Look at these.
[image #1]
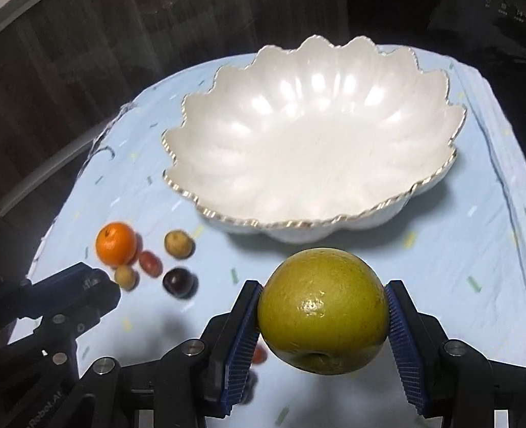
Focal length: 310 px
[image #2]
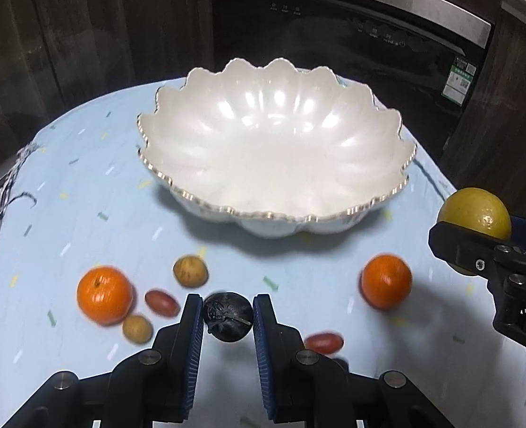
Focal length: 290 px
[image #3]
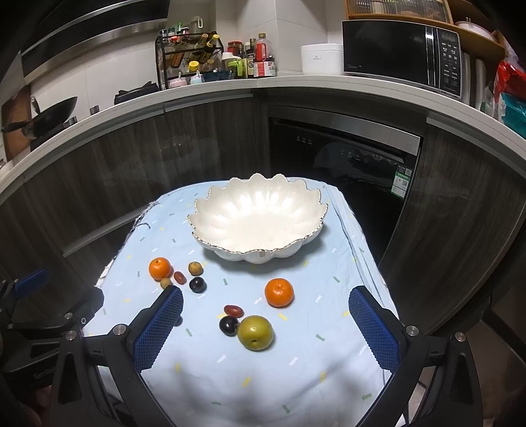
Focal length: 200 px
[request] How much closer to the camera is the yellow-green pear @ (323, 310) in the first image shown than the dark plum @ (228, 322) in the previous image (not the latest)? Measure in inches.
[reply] 0.9
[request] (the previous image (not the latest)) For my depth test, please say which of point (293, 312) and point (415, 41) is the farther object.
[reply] point (415, 41)
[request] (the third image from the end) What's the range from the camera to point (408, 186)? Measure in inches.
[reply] 9.5
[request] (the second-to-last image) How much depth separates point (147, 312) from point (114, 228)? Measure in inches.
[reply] 1.9
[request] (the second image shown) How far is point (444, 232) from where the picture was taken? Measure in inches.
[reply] 4.9
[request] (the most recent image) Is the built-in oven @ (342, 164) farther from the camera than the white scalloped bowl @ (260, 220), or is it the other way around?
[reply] built-in oven
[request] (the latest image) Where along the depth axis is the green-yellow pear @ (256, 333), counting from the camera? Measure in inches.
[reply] 8.9
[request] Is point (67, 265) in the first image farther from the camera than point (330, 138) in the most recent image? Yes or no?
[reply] No.
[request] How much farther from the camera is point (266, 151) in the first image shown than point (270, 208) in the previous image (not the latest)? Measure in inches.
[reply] 2.3
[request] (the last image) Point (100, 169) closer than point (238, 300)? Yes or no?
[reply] No.
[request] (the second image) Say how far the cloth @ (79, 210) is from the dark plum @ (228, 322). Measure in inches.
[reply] 9.5
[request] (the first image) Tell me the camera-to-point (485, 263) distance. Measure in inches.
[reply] 7.9
